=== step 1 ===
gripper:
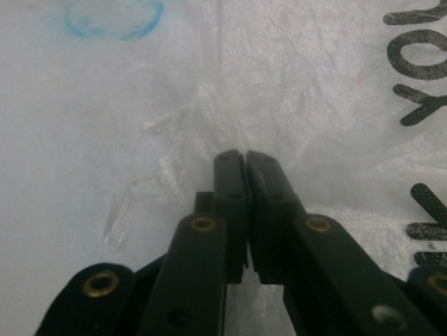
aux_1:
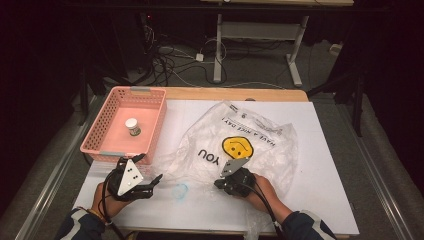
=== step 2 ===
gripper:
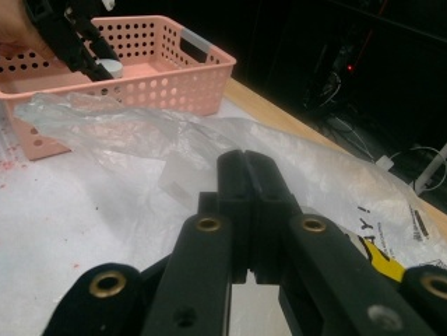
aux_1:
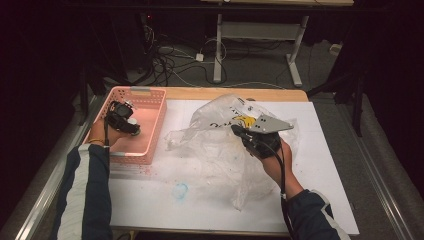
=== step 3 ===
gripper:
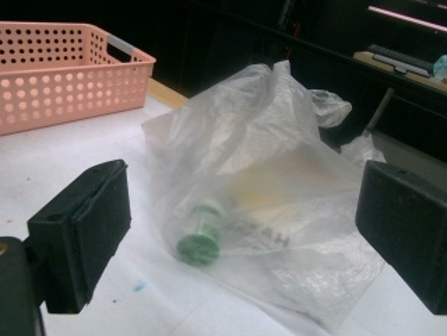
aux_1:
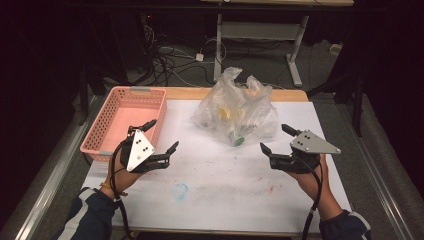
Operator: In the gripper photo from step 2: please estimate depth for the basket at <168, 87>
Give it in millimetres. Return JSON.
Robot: {"estimate_mm": 374}
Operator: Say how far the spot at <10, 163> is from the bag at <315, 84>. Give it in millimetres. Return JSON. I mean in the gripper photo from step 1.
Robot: {"estimate_mm": 130}
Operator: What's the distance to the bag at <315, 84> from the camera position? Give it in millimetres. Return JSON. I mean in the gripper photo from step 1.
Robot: {"estimate_mm": 135}
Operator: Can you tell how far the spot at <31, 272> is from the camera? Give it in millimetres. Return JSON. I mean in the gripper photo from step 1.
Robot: {"estimate_mm": 101}
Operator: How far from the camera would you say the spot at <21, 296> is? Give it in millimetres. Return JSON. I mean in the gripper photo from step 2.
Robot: {"estimate_mm": 222}
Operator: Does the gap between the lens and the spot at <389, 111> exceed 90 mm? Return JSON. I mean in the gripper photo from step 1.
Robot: {"estimate": true}
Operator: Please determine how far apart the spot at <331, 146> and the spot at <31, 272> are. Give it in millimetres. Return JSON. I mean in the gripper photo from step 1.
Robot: {"estimate_mm": 119}
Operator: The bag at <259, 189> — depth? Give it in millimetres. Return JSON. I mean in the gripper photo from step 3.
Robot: {"estimate_mm": 268}
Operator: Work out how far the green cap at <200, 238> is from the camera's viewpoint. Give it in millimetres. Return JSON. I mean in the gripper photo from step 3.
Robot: {"estimate_mm": 265}
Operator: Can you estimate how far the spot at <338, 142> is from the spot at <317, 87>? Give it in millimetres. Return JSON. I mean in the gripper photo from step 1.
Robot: {"estimate_mm": 28}
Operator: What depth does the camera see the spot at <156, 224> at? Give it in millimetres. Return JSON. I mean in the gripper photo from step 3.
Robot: {"estimate_mm": 314}
